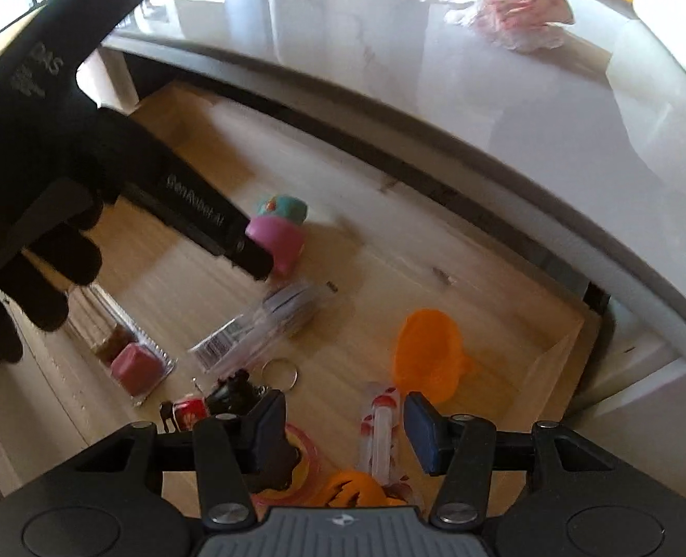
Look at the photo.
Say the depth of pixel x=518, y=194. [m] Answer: 0.125
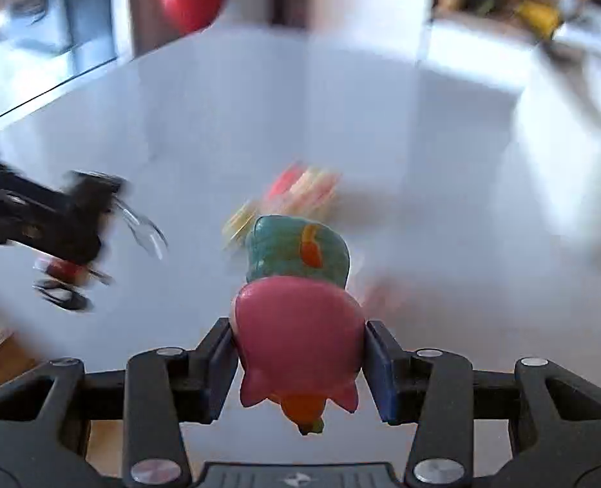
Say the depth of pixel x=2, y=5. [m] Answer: 2.031
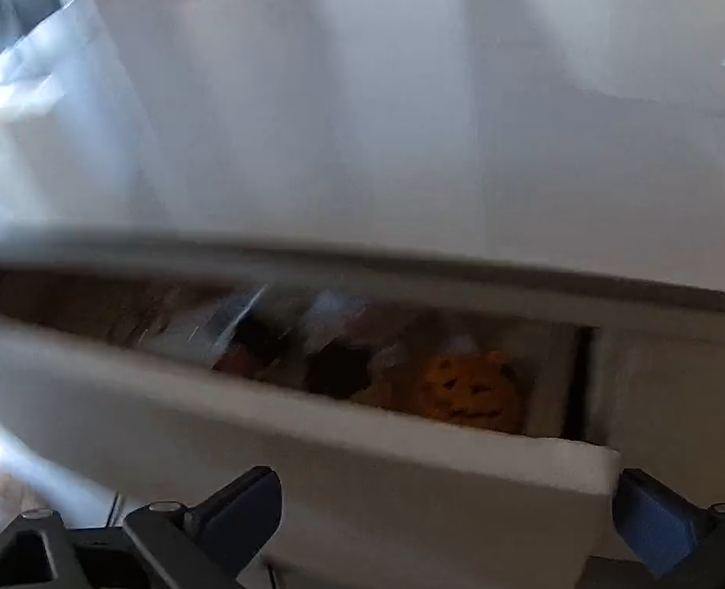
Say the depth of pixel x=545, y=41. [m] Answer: 0.207
